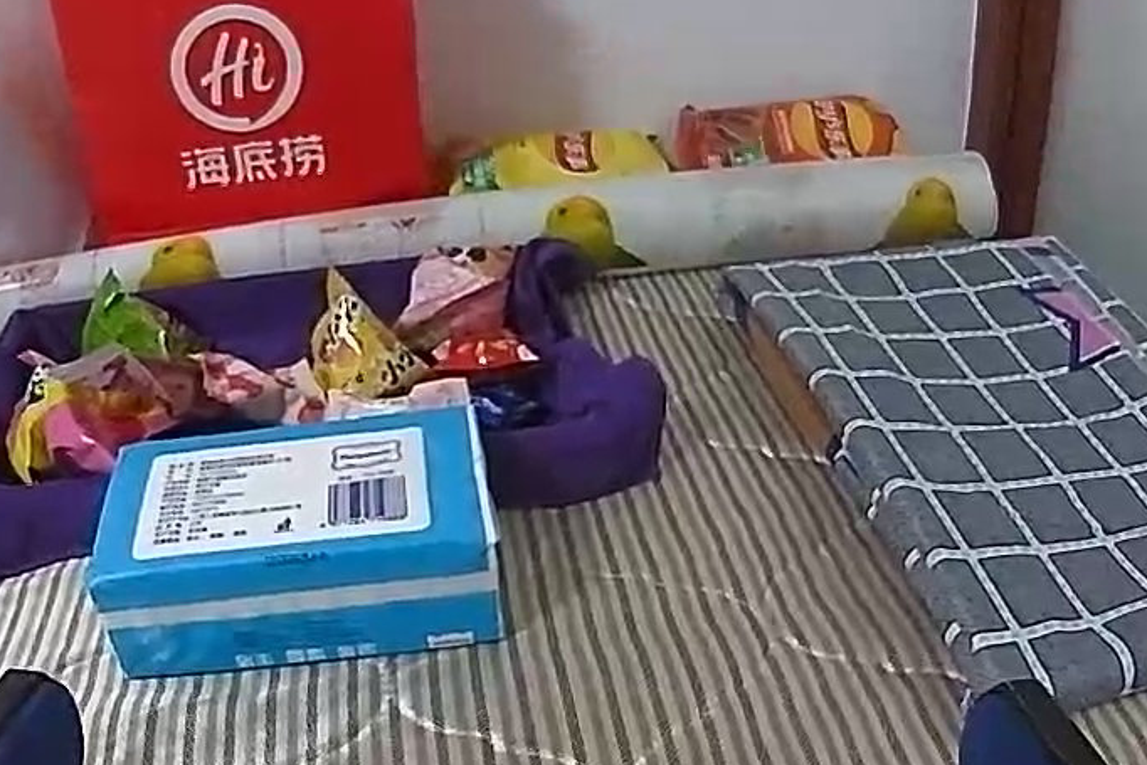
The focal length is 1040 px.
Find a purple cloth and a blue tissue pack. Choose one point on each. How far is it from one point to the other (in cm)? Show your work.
Purple cloth: at (591, 443), depth ≈ 45.9 cm
Blue tissue pack: at (311, 542), depth ≈ 36.8 cm
Difference in the image plane ≈ 11.1 cm
Depth difference = 45.9 − 36.8 = 9.1 cm
Distance = √(difference in the image plane² + depth difference²) = √(11.1² + 9.1²) = 14.4 cm
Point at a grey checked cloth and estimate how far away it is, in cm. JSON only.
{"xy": [1087, 518], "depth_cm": 40.2}
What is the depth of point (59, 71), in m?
0.67
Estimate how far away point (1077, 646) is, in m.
0.34
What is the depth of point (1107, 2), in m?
0.64
